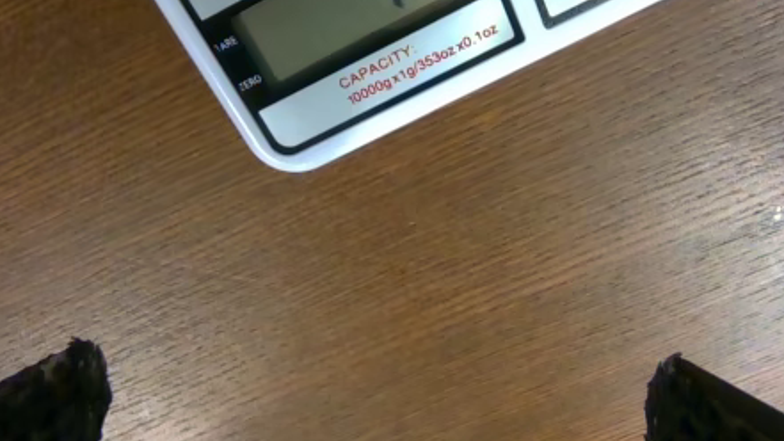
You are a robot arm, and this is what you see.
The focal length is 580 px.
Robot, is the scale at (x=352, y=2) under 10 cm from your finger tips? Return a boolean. true
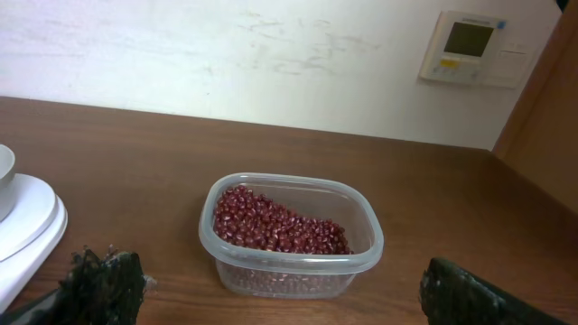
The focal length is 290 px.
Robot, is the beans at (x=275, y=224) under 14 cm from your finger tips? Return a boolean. false
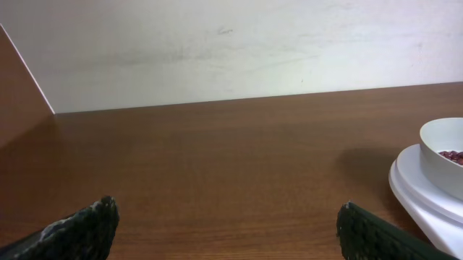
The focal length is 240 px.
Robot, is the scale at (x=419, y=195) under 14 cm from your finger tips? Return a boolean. false
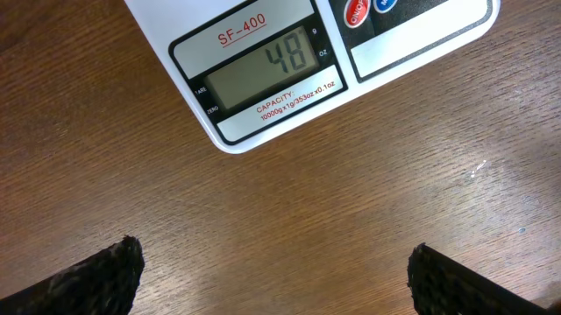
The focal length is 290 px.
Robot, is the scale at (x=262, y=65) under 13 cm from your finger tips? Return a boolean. true
